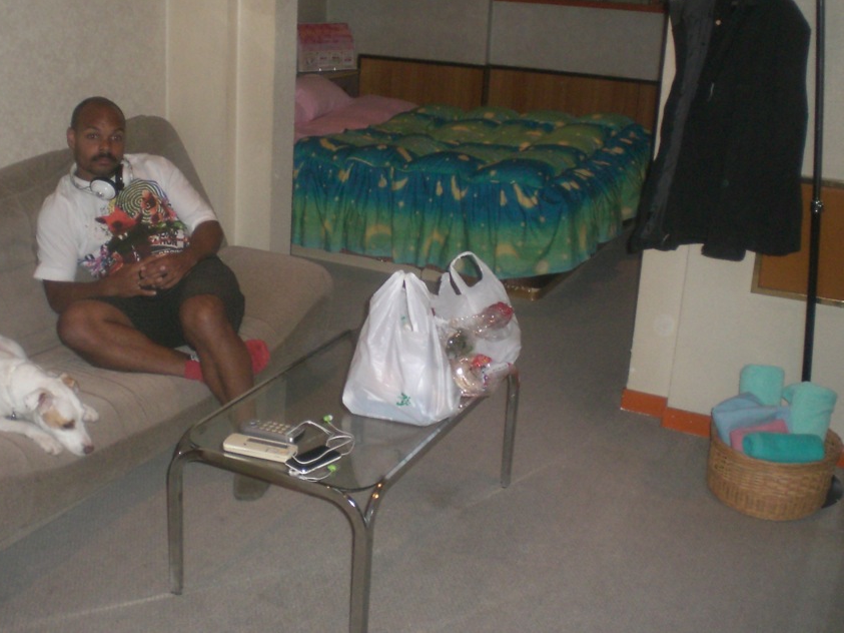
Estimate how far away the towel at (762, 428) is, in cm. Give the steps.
Opposite edges: (729, 442), (788, 428)
Physical size: about 17.6 cm
Size in the image = sqrt((788 - 729)^2 + (442 - 428)^2) = 61 px
Focal length: about 1100 px
Depth = focal length * physical size / size in the image = 1100 * 17.6 / 61 = 317.4 cm
